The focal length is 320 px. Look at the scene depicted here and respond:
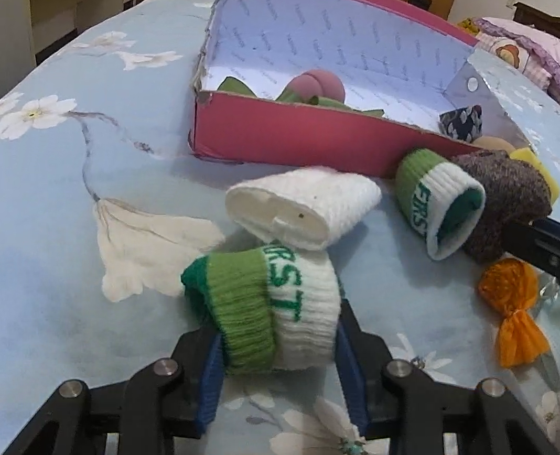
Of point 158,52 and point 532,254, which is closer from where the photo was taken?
point 532,254

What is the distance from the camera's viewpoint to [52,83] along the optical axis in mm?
205

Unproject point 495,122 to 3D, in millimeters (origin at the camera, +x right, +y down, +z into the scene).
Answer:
(222, -106, 262)

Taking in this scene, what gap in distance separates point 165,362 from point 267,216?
0.068m

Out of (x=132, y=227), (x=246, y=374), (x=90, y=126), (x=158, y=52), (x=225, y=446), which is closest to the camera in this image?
(x=225, y=446)

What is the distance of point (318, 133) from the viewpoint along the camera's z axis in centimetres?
17.5

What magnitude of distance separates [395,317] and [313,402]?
0.197 ft

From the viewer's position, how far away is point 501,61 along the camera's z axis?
970 mm

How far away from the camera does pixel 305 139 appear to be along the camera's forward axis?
0.178 meters

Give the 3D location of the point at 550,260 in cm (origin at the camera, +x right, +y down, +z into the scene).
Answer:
(13.9, 1.8, 12.1)

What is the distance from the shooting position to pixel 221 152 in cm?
18.3

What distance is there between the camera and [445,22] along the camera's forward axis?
9.83 inches

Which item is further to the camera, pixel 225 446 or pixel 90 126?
pixel 90 126

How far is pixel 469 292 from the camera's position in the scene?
0.540ft

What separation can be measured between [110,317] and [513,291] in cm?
21.0

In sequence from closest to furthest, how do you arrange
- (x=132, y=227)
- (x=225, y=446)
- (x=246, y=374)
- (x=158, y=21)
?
(x=225, y=446), (x=246, y=374), (x=132, y=227), (x=158, y=21)

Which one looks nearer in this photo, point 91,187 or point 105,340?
point 105,340

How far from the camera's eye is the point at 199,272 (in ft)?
0.358

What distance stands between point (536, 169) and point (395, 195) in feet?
0.321

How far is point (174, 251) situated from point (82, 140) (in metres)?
0.099

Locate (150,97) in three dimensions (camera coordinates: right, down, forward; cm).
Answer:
(-9.3, -9.3, 20.4)

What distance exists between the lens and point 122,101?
0.641 feet
